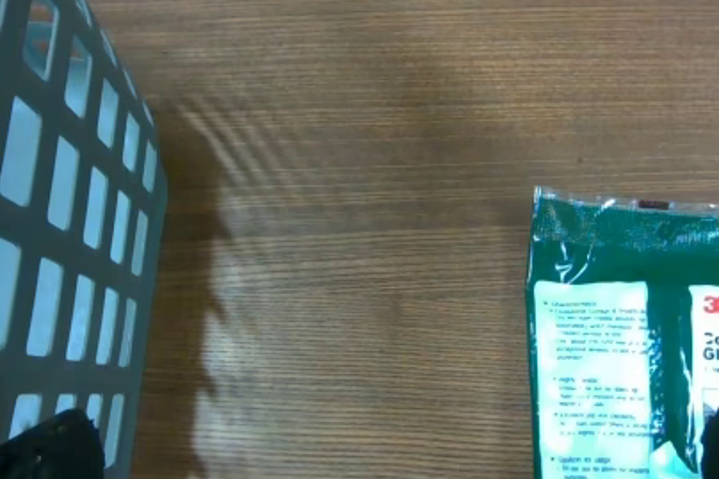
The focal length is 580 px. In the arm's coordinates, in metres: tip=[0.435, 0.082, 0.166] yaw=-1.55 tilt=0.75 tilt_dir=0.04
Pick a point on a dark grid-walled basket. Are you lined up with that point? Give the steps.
Dark grid-walled basket: at (0, 175)
Going straight down, the gripper lands at: (407, 420)
Offset right in the picture ≈ -0.101 m
Offset up in the picture ≈ 0.060 m
Picture right, in the arm's axes = (cos(yaw), sin(yaw)) = (cos(-1.55), sin(-1.55)) = (0.021, -1.000)
Picture up, in the arm's axes = (-sin(yaw), cos(yaw)) = (1.000, 0.021)
Move = offset right · picture right + offset up · picture up = -0.101 · (0.021, -1.000) + 0.060 · (1.000, 0.021) = (0.058, 0.102) m
New position = tip + move = (0.435, 0.082) + (0.058, 0.102) = (0.493, 0.184) m
Distance to move = √(0.058² + 0.102²) = 0.117 m
Lined up (within 0.02 m)? 0.117 ≥ 0.02, so no
